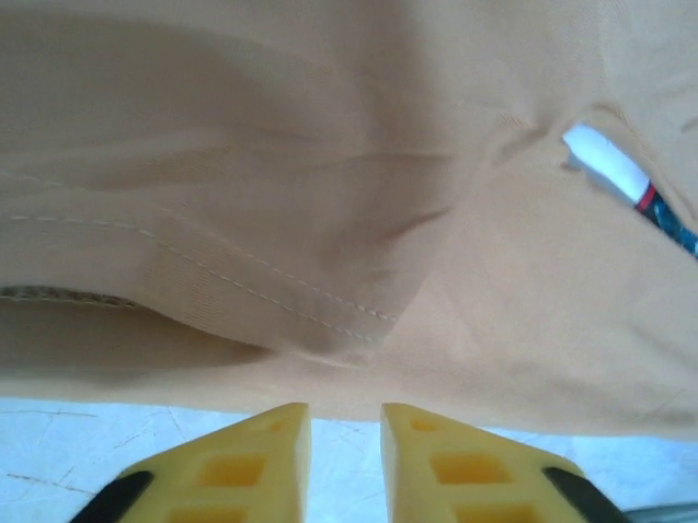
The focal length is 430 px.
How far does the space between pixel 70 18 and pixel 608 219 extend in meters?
0.166

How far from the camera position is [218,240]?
0.094m

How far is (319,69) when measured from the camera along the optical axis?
8.7 cm

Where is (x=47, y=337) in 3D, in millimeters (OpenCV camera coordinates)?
(-62, 16, 87)

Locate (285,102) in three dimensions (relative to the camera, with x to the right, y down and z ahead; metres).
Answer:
(-0.013, -0.032, 0.087)

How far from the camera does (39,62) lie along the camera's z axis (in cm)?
6.8

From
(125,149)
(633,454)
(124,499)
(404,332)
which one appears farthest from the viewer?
(633,454)

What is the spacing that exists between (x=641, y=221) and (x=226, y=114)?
0.159 m

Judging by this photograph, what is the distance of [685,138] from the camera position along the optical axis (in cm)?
15.3

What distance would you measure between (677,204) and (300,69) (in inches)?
6.11

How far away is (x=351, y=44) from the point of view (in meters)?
0.088

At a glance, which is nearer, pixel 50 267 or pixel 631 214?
pixel 50 267

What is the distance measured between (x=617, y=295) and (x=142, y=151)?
7.49 inches

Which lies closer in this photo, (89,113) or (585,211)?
(89,113)

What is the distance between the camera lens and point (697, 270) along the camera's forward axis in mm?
202

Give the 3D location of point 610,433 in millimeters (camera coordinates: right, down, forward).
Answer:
(163, 108, 267)

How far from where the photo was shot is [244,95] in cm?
8.3

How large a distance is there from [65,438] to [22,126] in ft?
0.243

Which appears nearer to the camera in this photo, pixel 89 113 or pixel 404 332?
pixel 89 113

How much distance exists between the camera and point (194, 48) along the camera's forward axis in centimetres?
7.6

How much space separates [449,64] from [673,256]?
152 mm

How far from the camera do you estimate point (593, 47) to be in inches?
4.53

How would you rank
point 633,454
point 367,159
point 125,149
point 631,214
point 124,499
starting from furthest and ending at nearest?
point 633,454, point 631,214, point 367,159, point 125,149, point 124,499
